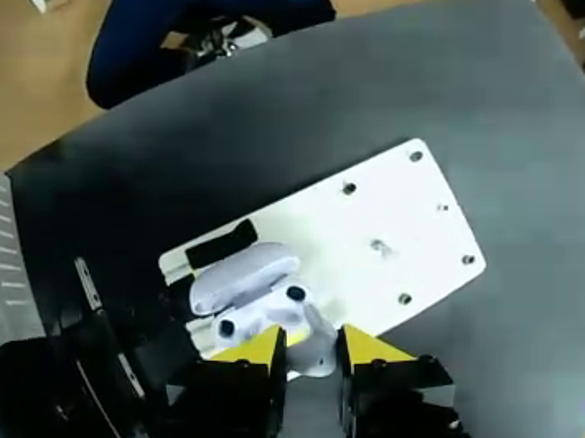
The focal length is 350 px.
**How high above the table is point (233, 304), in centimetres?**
approx. 19 centimeters

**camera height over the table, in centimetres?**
approx. 34 centimeters

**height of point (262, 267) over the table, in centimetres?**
approx. 19 centimeters

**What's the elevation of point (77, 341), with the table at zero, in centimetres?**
approx. 18 centimeters

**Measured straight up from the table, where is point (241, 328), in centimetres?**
approx. 18 centimeters

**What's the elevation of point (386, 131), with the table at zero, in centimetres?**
approx. 0 centimeters

